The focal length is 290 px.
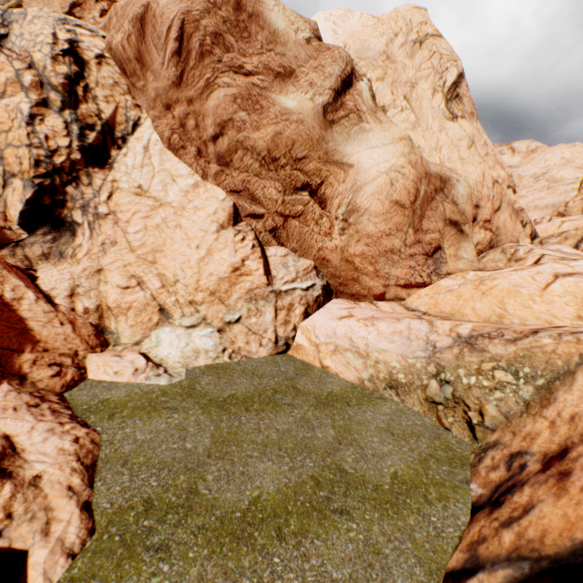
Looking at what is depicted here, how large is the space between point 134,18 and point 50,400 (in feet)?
47.7

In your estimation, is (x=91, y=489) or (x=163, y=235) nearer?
(x=91, y=489)

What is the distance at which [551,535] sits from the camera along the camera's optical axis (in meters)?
3.76

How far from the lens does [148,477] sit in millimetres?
5152

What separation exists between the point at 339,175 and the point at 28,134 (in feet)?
37.3

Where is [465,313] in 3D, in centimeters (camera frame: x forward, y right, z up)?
(1112, 666, -85)

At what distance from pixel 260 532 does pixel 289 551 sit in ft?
1.67

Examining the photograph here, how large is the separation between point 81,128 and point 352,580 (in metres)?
15.4

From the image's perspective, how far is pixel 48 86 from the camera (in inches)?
425

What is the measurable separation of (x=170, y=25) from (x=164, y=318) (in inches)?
451

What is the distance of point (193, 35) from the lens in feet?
36.9

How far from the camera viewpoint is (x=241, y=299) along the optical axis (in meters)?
10.6

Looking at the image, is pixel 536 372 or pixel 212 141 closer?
pixel 536 372

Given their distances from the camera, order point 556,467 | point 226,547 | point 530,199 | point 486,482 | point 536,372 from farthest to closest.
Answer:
point 530,199, point 536,372, point 486,482, point 556,467, point 226,547

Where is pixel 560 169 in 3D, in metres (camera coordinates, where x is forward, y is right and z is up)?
(42.78, 39.51, 17.85)

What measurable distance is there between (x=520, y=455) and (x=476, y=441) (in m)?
1.74

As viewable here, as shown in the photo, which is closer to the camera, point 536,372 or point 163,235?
point 536,372

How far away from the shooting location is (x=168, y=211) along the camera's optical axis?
38.4ft

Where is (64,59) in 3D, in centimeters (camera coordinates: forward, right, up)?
(1113, -868, 885)

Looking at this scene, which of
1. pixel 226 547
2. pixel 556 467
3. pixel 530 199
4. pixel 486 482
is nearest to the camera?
pixel 226 547

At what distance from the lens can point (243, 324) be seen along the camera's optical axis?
10.5 metres

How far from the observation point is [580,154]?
1791 inches

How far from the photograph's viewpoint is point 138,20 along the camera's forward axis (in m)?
11.8
